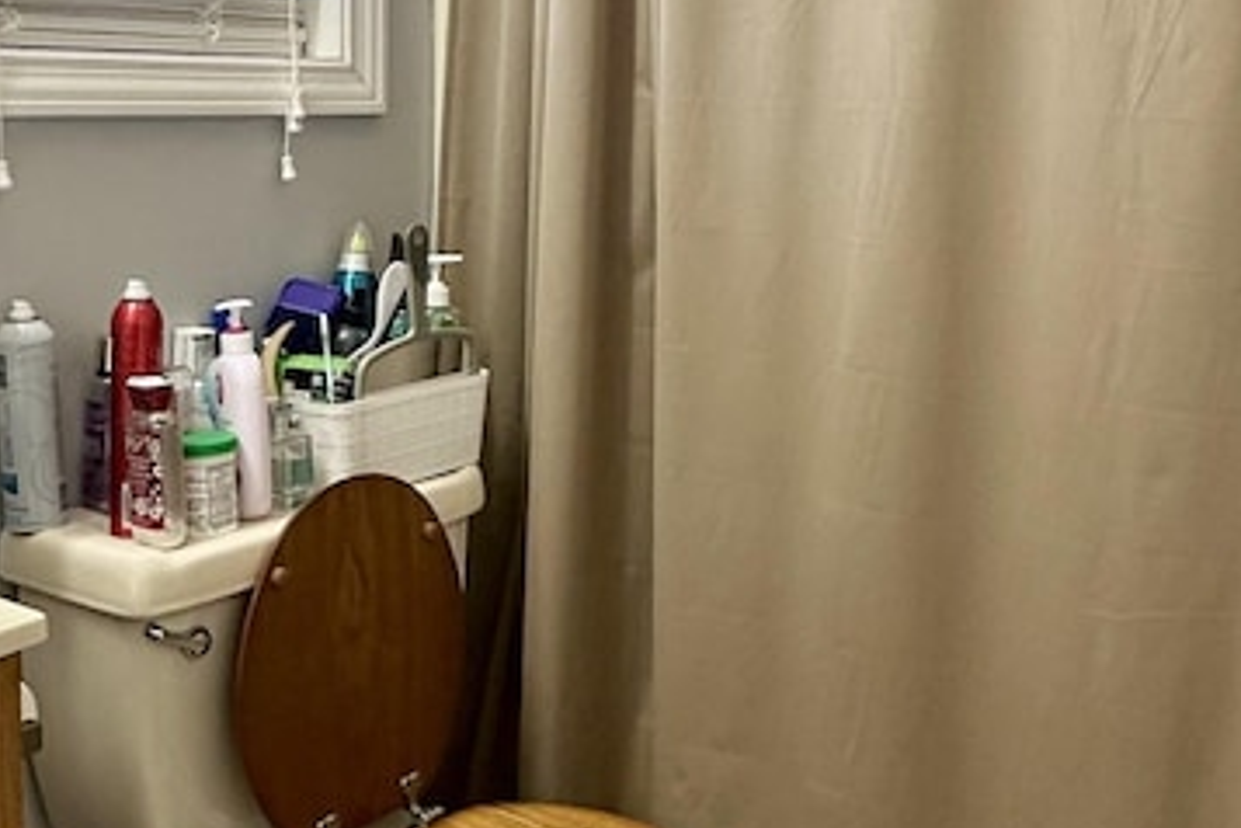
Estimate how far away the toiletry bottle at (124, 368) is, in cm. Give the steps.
Edges: (127, 284), (127, 535)
Actual span ≈ 24.9 cm
Span in the image = 535 - 284 = 251 px
Focal length ≈ 1540 px
Distance from the camera = focal length · actual span / span in the image = 1540 · 24.9 / 251 = 152.8 cm
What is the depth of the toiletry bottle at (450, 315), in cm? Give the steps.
Edges: (438, 250), (453, 375)
Actual span ≈ 15.0 cm
Span in the image = √((453 - 438)² + (375 - 250)²) = 126 px
Distance from the camera = focal length · actual span / span in the image = 1540 · 15.0 / 126 = 183.3 cm
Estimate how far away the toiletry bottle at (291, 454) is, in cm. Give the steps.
Edges: (287, 395), (293, 510)
Actual span ≈ 12.4 cm
Span in the image = √((293 - 287)² + (510 - 395)²) = 115 px
Distance from the camera = focal length · actual span / span in the image = 1540 · 12.4 / 115 = 166.1 cm
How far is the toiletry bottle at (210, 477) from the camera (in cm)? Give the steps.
Edges: (207, 418), (212, 534)
Actual span ≈ 11.5 cm
Span in the image = √((212 - 207)² + (534 - 418)²) = 116 px
Distance from the camera = focal length · actual span / span in the image = 1540 · 11.5 / 116 = 152.7 cm
